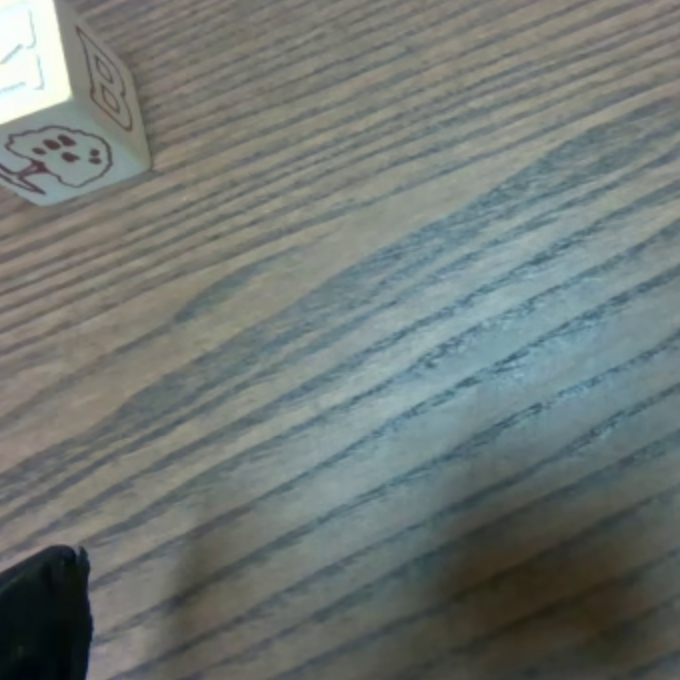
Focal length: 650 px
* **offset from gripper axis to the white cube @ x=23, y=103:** Left 8 cm, up 6 cm
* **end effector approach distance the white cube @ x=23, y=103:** 6 cm
